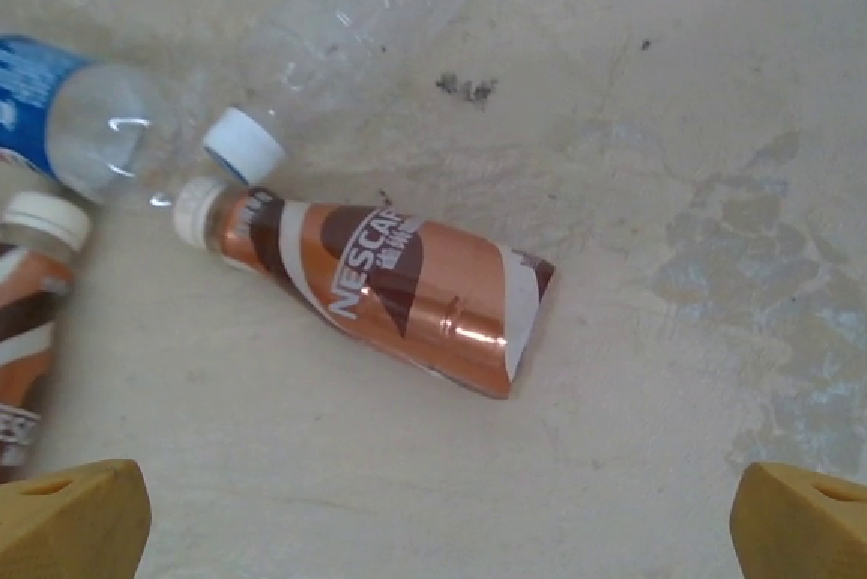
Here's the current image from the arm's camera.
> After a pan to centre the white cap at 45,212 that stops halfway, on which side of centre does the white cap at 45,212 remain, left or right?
left
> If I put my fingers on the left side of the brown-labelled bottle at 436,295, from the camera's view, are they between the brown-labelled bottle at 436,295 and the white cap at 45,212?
yes
